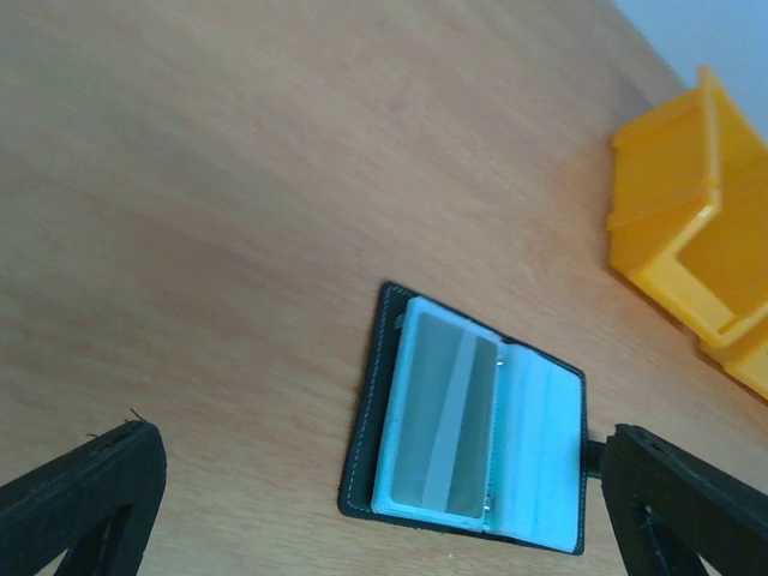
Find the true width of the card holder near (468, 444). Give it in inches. about 3.8 inches
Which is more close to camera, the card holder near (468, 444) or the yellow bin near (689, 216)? the card holder
